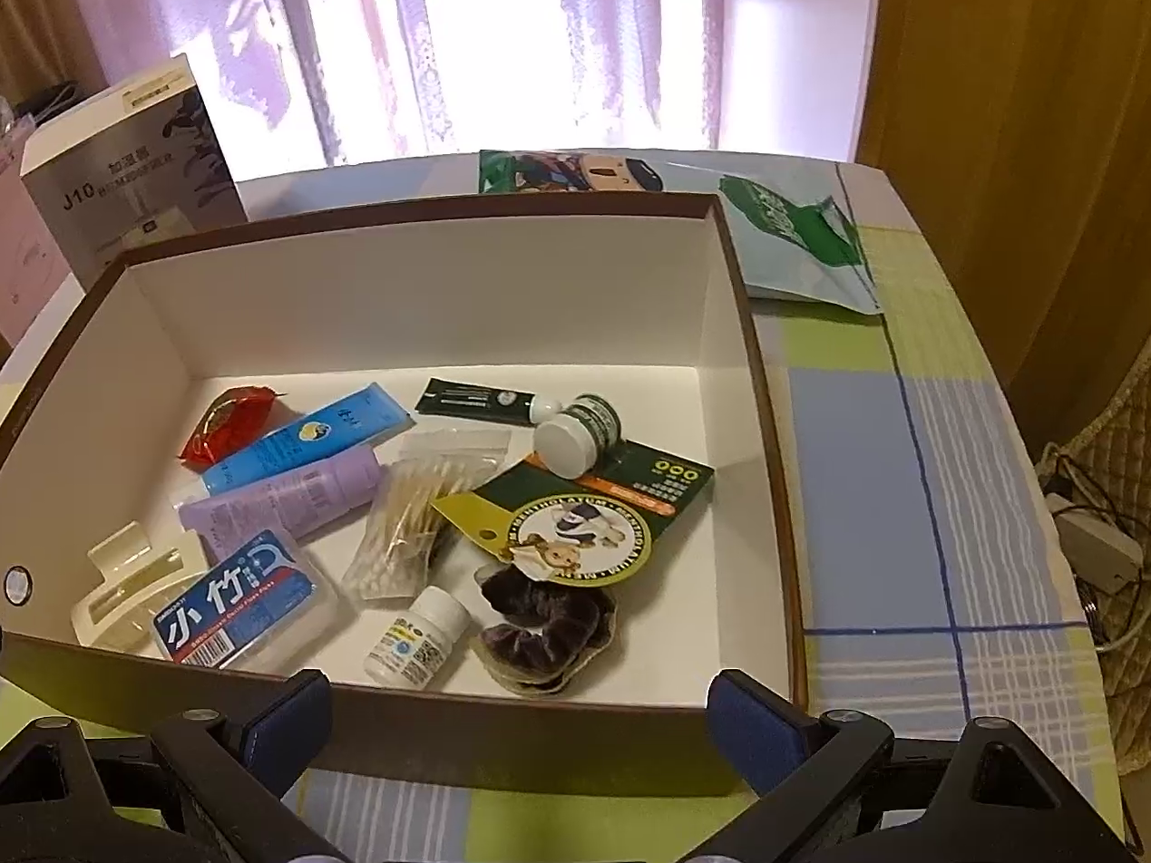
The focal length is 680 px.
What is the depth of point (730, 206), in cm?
40.1
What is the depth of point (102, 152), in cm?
33.1
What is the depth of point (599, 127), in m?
1.287
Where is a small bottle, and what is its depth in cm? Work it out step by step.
Position in the image: (416, 643)
Edge pixels: (392, 621), (445, 661)
Size in the image = sqrt((445 - 392)^2 + (661 - 621)^2) = 66 px
True size: about 2.8 cm
Distance from the camera = focal length * true size / size in the image = 680 * 2.8 / 66 = 28.8 cm
